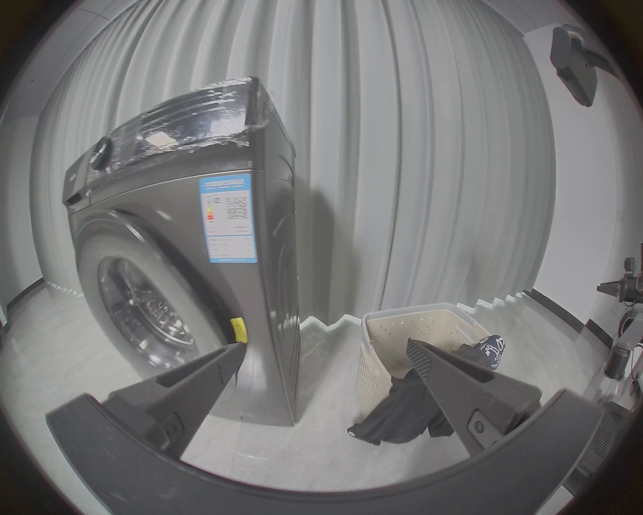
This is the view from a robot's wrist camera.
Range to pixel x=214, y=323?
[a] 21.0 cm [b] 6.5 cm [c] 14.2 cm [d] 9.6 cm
[a] 21.0 cm
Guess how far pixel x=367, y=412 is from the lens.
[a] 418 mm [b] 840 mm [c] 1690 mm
[a] 418 mm
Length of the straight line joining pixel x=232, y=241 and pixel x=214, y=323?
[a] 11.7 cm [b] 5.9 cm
[a] 11.7 cm
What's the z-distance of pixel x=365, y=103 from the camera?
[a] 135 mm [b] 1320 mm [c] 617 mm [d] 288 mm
[c] 617 mm
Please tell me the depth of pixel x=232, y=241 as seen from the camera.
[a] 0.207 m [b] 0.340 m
[a] 0.207 m
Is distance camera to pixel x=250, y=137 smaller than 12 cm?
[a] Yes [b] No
[b] No
